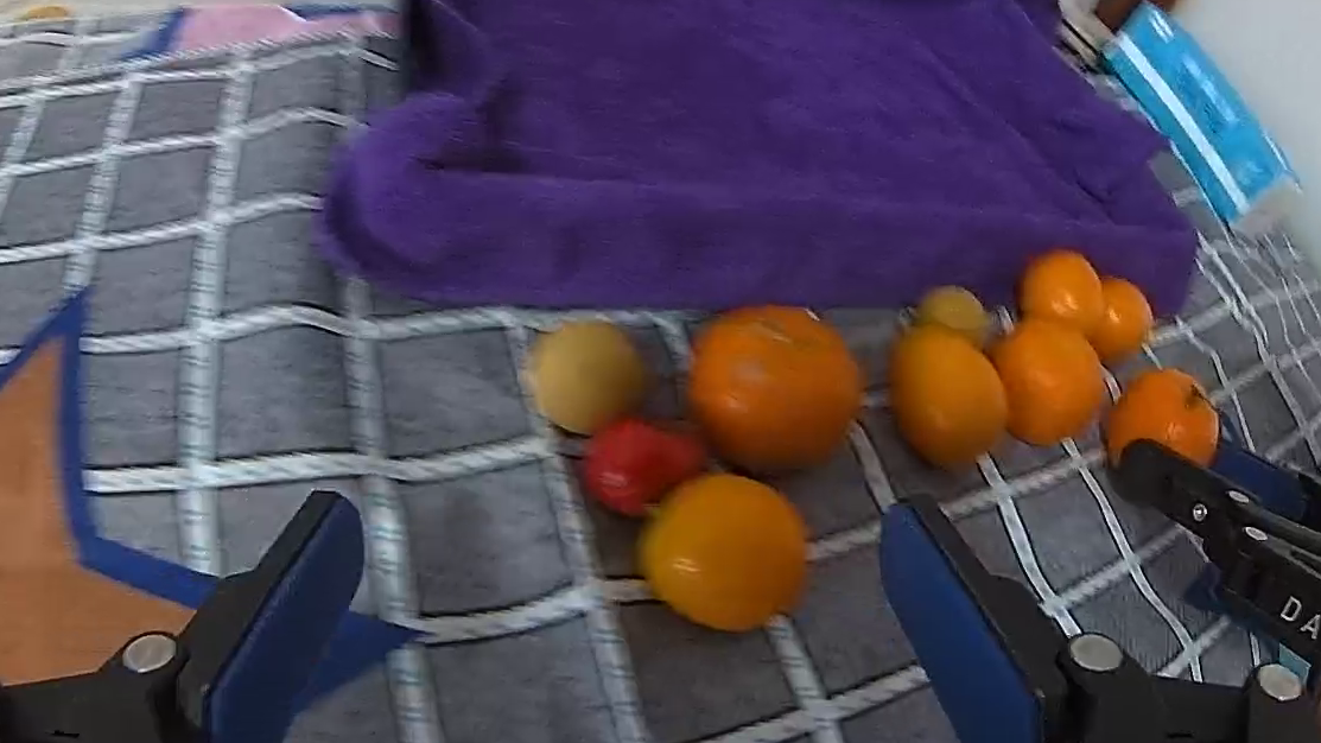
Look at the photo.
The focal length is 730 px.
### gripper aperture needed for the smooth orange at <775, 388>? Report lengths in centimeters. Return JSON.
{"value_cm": 4.2}

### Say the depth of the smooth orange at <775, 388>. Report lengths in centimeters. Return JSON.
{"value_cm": 15.9}

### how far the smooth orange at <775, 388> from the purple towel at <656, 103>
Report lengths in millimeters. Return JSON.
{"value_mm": 131}

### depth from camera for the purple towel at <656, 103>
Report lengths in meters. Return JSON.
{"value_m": 0.253}

